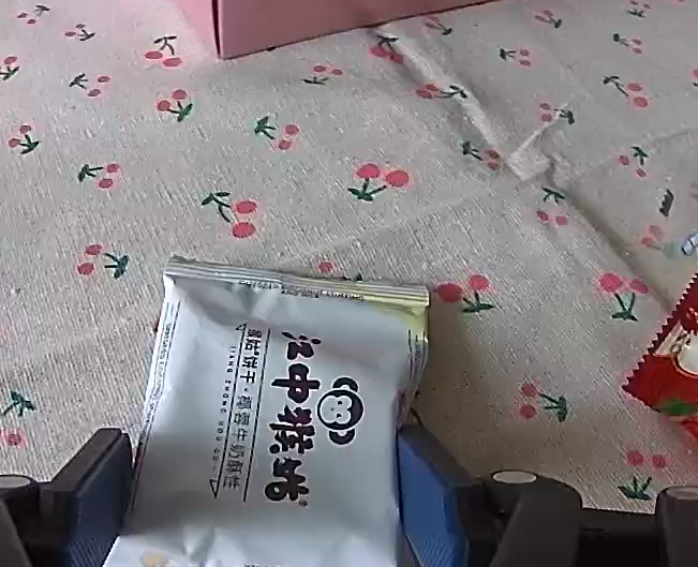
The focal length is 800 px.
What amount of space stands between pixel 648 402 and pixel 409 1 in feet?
0.55

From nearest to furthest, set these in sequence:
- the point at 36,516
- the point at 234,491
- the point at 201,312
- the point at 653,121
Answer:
the point at 36,516, the point at 234,491, the point at 201,312, the point at 653,121

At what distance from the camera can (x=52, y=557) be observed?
9.4 cm

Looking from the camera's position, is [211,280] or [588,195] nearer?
[211,280]

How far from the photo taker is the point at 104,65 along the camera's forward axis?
0.801ft

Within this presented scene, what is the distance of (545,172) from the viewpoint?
0.23 meters

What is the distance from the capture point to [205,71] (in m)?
0.24

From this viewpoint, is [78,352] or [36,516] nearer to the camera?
[36,516]

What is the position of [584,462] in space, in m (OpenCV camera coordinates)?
(0.053, 0.040, 0.171)

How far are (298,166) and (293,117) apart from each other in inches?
0.76

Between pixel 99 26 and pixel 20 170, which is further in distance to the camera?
pixel 99 26

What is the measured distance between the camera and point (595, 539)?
94 millimetres

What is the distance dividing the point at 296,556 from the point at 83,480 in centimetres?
4.3

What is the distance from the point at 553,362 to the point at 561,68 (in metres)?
0.13

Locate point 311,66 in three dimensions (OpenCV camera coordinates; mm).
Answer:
(-11, -69, 250)

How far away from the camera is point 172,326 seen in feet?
0.53

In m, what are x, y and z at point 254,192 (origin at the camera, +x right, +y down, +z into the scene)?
(-0.026, -0.025, 0.216)

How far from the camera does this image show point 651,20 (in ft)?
0.98

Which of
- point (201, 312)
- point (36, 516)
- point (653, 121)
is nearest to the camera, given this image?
point (36, 516)

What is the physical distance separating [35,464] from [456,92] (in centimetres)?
16.8

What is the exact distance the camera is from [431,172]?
0.22m

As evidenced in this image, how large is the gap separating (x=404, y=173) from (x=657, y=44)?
5.46 inches

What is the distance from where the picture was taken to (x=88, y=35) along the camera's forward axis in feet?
0.84
